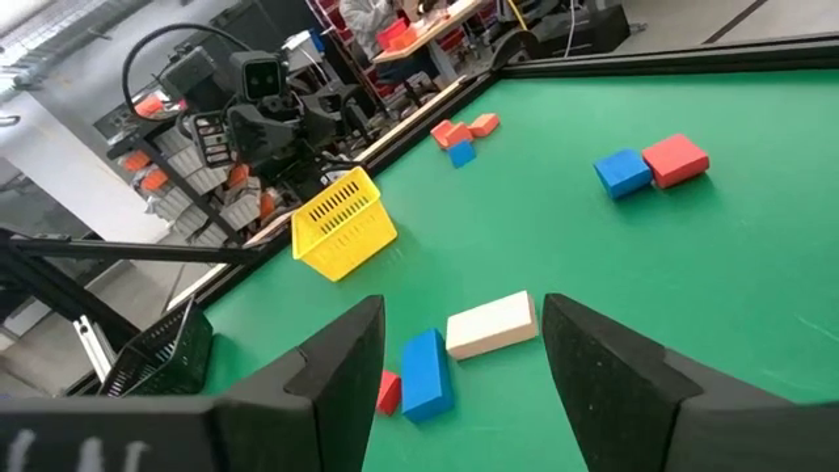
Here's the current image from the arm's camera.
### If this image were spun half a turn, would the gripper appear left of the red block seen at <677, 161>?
No

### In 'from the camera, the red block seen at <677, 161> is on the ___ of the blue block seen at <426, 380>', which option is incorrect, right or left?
Left

